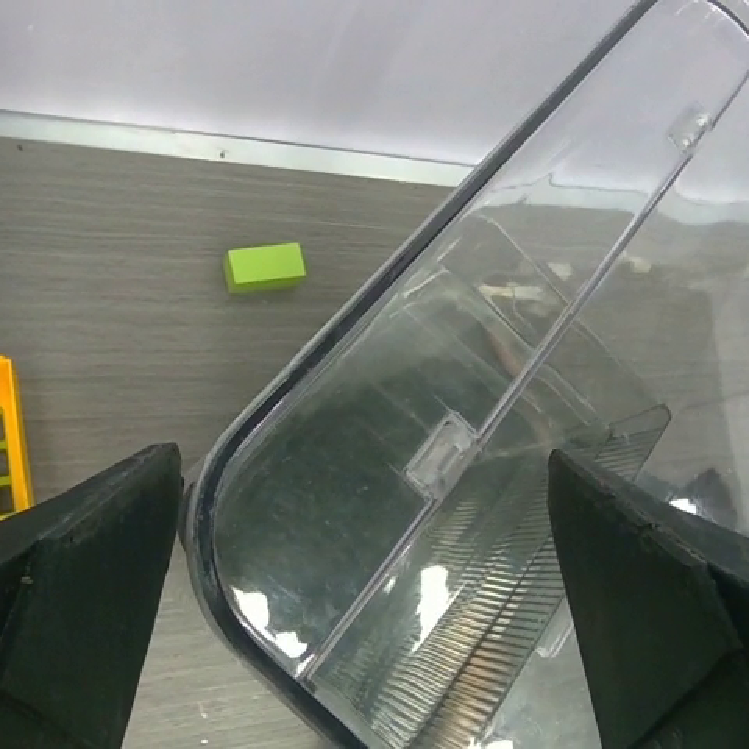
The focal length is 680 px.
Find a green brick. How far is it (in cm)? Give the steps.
Position in the image: (261, 269)
Endpoints: (225, 272), (304, 263)
Size in pixels = sqrt((304 - 225)**2 + (272 - 263)**2) = 80 px
Real size ~ 5.4 cm
Depth = focal length * real size / size in pixels = 680 * 5.4 / 80 = 45.9 cm
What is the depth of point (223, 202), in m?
0.482
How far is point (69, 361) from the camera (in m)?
0.420
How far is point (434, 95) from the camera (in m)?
0.485
